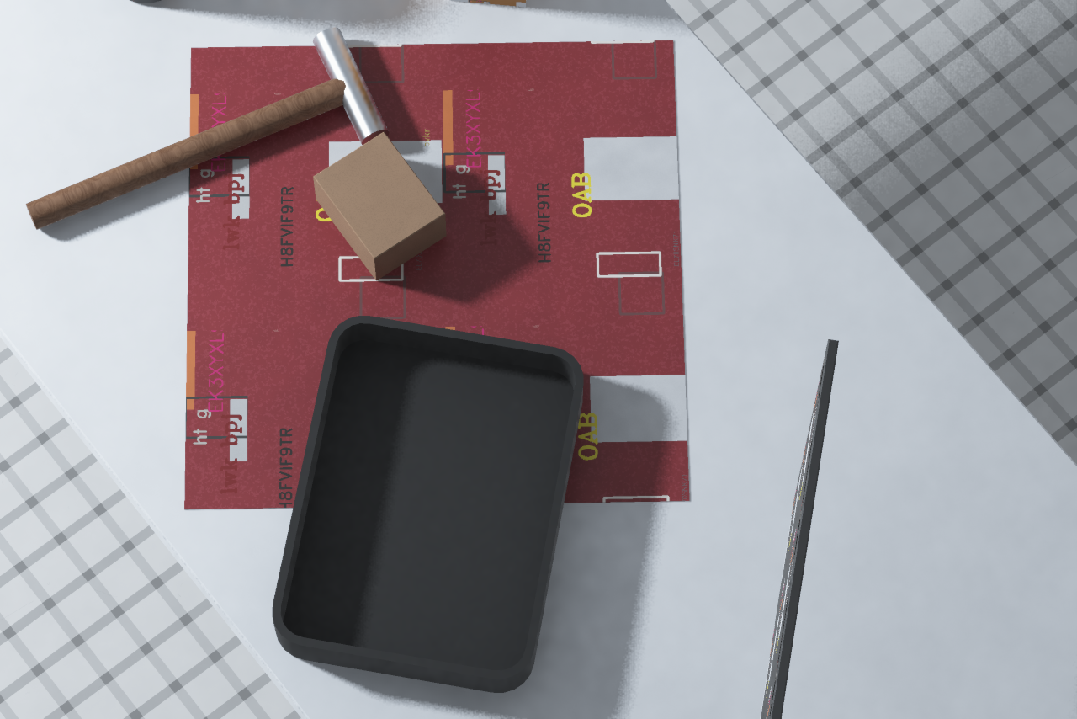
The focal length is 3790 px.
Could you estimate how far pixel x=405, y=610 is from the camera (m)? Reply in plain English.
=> About 3.22 meters.
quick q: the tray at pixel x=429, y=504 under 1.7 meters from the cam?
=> No
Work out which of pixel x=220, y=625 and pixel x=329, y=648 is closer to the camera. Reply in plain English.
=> The nearer one is pixel x=329, y=648.
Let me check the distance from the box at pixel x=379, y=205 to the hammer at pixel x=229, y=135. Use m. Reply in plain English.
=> Estimated: 0.16 meters.
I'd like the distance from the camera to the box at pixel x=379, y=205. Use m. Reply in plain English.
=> That's 3.30 meters.
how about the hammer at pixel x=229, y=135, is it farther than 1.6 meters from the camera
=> Yes
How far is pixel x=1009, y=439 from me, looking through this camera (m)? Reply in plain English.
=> 3.29 meters, roughly.
